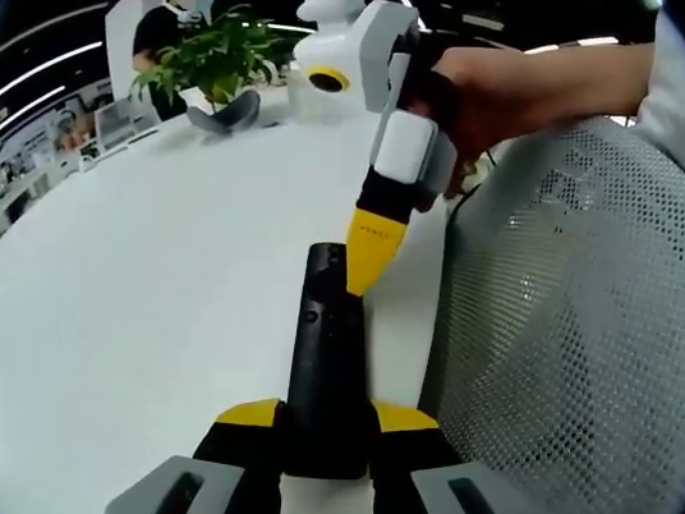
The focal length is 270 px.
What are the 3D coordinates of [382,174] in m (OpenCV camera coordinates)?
(0.019, -0.038, 0.119)

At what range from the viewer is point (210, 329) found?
155mm

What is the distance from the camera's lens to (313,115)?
53.4cm

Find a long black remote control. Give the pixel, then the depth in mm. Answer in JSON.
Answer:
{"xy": [322, 359], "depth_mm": 119}

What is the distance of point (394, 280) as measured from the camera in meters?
0.189

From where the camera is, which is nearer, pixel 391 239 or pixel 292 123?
pixel 391 239

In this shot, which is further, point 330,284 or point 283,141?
point 283,141

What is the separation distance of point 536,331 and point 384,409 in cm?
8.3

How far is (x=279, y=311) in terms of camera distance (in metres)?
0.168

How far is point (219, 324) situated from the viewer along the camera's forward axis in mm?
159

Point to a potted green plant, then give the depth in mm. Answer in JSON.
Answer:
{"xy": [214, 59], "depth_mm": 429}

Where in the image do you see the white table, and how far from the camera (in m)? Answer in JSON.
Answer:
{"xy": [137, 270], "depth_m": 0.196}

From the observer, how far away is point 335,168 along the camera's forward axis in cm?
33.9

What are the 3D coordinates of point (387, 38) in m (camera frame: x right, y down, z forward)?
(0.026, -0.116, 0.108)

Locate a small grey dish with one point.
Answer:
(224, 116)

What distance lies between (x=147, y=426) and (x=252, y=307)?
10.6 cm

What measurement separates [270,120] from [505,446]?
0.689 m

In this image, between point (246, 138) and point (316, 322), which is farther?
point (246, 138)

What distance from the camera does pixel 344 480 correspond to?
9.1 centimetres

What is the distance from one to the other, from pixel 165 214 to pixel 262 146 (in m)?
0.223

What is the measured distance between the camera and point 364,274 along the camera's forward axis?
0.141 metres
